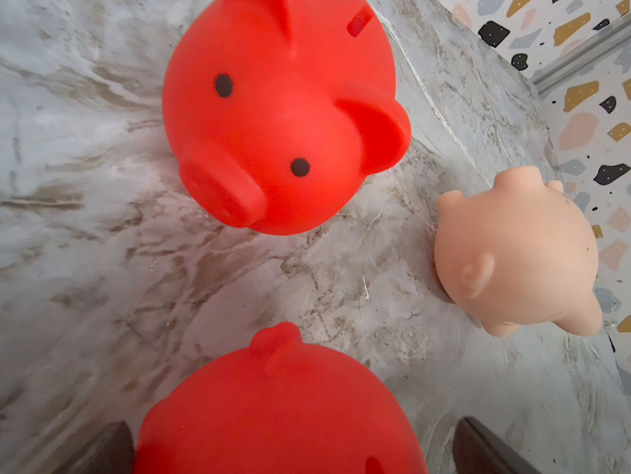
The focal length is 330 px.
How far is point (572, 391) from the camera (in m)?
0.373
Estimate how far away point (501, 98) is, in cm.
49.5
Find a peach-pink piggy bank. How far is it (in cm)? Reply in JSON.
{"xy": [515, 251], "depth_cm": 21.6}
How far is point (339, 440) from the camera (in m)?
0.093
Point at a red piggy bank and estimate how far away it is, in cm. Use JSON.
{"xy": [286, 120], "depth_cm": 11.3}
